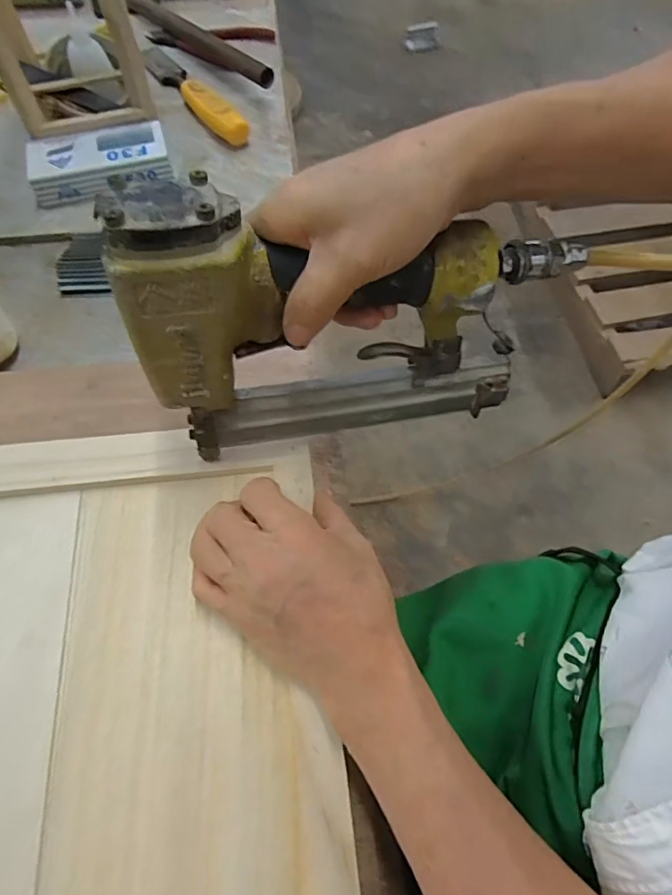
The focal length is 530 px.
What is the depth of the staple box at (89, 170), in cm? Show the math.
Endpoints: (26, 176), (168, 154)
Real span: about 13.6 cm
Span in the image = sqrt((168 - 26)^2 + (176 - 154)^2) = 144 px
Distance = focal length * real span / span in the image = 530 * 13.6 / 144 = 50.1 cm
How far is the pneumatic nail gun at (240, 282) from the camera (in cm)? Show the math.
Endpoints: (109, 181), (585, 264)
Real span: about 26.9 cm
Span in the image = sqrt((585 - 109)^2 + (264 - 181)^2) = 483 px
Distance = focal length * real span / span in the image = 530 * 26.9 / 483 = 29.5 cm
